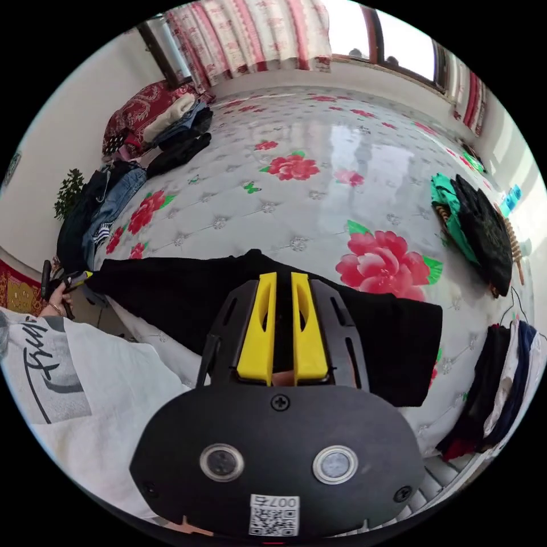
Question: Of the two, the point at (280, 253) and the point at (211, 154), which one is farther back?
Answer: The point at (211, 154) sits farther back.

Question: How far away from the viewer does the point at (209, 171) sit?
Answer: Approximately 0.440 m.

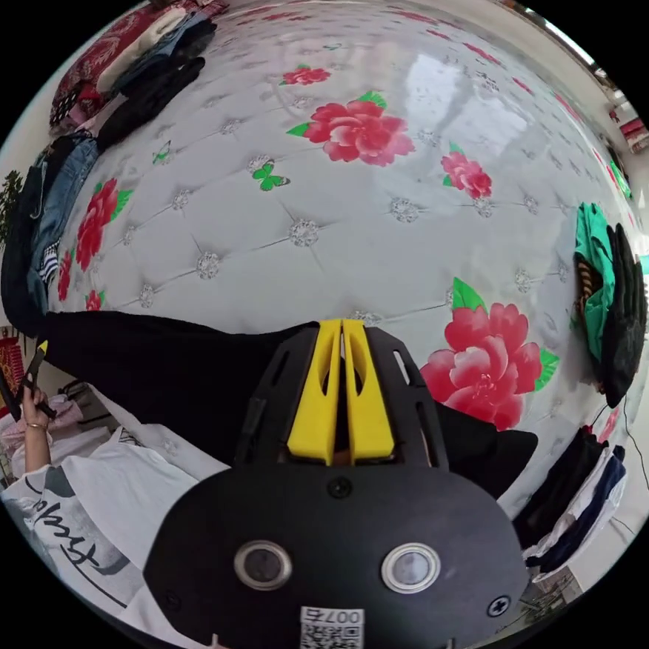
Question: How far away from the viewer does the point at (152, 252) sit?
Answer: Approximately 0.225 m.

